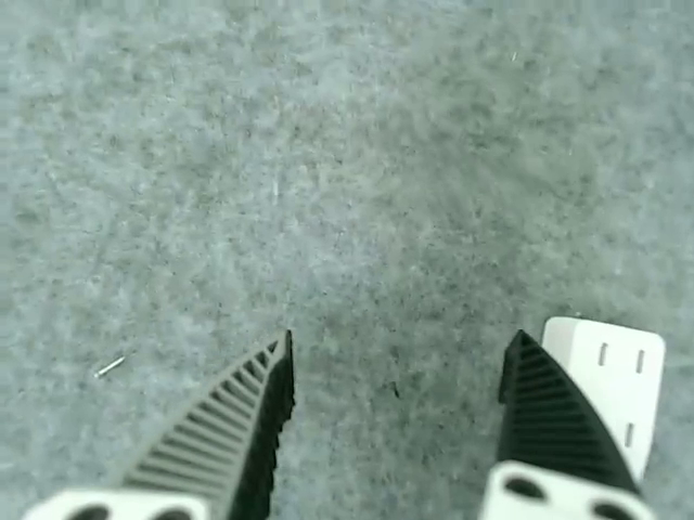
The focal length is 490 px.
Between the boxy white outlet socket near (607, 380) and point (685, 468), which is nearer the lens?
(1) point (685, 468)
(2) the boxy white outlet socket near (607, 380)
(2) the boxy white outlet socket near (607, 380)
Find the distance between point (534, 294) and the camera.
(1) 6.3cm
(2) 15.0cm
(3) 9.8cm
(2) 15.0cm
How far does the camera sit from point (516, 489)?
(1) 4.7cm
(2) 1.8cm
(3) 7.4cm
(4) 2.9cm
(3) 7.4cm
